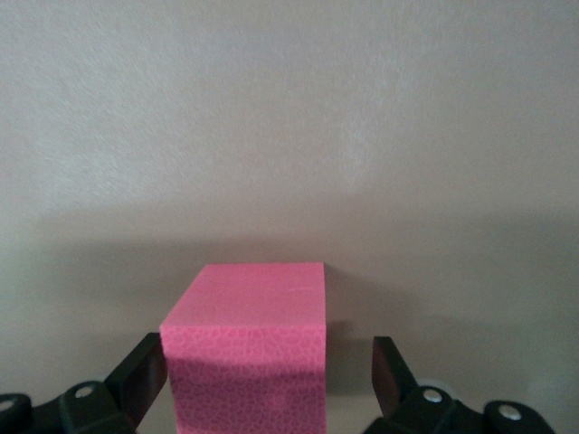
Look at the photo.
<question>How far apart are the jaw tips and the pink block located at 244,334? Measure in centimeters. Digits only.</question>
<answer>4.6</answer>
